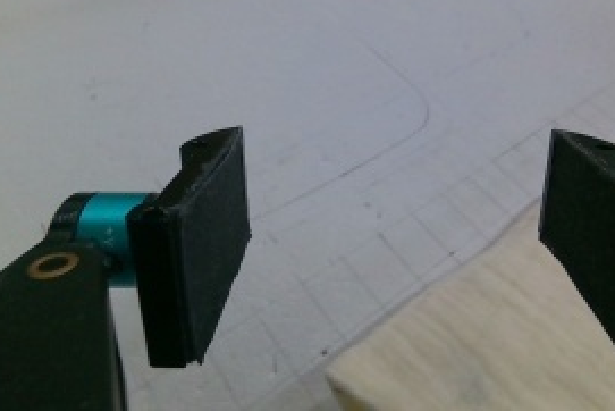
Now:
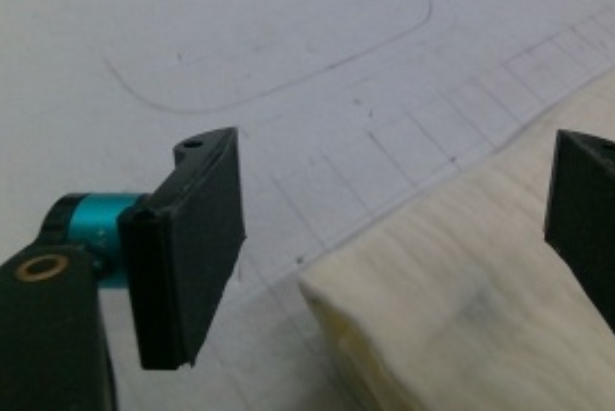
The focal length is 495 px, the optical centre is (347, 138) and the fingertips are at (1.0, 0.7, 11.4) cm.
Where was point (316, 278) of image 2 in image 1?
[339, 370]
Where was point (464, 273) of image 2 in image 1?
[461, 363]
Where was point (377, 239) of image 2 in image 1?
[388, 335]
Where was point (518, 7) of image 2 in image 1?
[505, 106]
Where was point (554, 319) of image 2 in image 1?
[538, 401]
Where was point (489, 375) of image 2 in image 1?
out of view
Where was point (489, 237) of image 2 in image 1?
[481, 330]
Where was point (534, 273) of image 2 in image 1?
[519, 361]
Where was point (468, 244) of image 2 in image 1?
[464, 336]
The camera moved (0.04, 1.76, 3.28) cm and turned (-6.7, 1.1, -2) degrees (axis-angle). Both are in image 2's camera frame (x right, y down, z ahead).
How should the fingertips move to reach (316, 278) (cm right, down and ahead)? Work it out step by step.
Match in image 1: (339, 370)
Lens distortion: small, but there's too little parallax to triangulate reliably
Depth by eye ≈ 12.0 cm
Right of the camera = (x - centre x) × depth / focal length = (316 - 347) × 12.0 / 495 = -0.8 cm
Down from the camera = (y - centre y) × depth / focal length = (278 - 138) × 12.0 / 495 = 3.4 cm
Offset = (right, down, depth) - fingertips = (-0.8, 3.4, 12.0) - (1.0, 0.7, 11.4) = (-1.8, 2.7, 0.6) cm
Would the fingertips close on that exact spot? no
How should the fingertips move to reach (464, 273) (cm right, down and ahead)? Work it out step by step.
Match in image 1: (461, 363)
Lens distortion: small
With the camera's turn undone = (461, 363) rotated by (6.7, -1.1, 2) degrees = (440, 299)
Disparity in y = 299 - 273 = 26 px
Pixels from centre = 299 - 138 = 161 px
Depth = (focal length × move down - pixels from centre × move ahead) / disparity = (495 × 1.76 - 161 × 3.28) / 26 = (871.2 - 528.08) / 26 = 343.12 / 26 = 13.2 cm
Right of the camera = (x - centre x) × depth / focal length = (464 - 347) × 13.2 / 495 = 3.1 cm
Down from the camera = (y - centre y) × depth / focal length = (273 - 138) × 13.2 / 495 = 3.6 cm
Offset = (right, down, depth) - fingertips = (3.1, 3.6, 13.2) - (1.0, 0.7, 11.4) = (2.1, 2.9, 1.8) cm
Would the fingertips close on that exact spot? no
